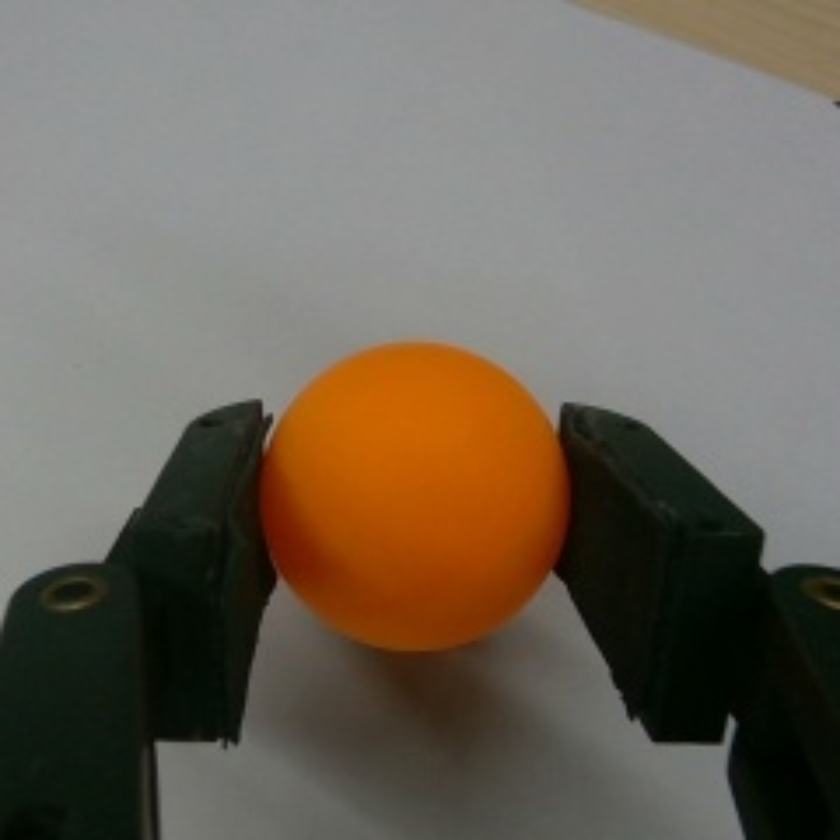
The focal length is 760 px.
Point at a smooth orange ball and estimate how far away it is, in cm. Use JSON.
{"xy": [414, 467], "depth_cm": 7.6}
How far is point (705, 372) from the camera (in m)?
0.153
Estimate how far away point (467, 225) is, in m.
0.169
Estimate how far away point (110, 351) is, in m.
0.150
